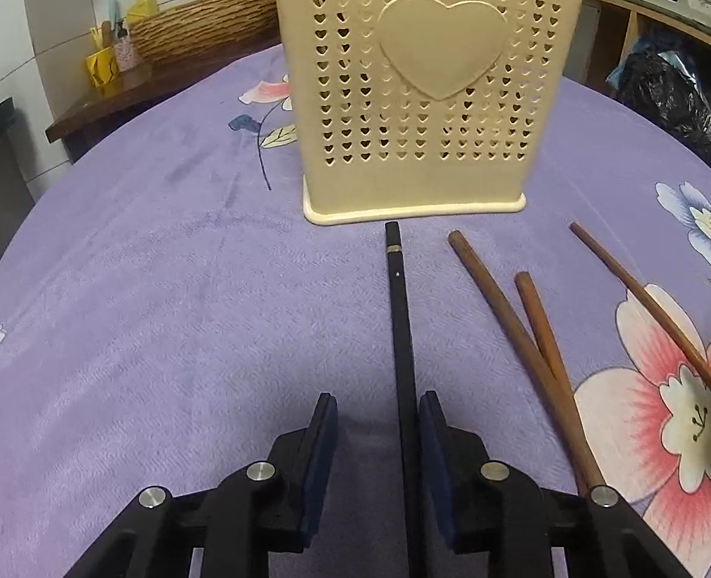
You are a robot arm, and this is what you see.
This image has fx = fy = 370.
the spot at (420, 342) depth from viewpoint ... 5.8 inches
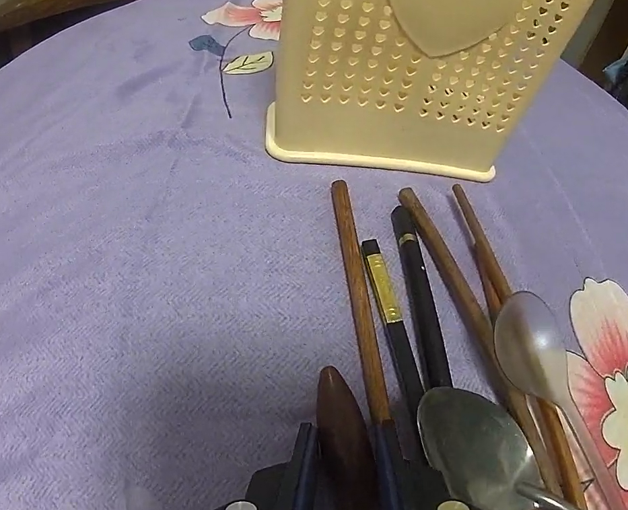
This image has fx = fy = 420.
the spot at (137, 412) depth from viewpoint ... 4.7 inches
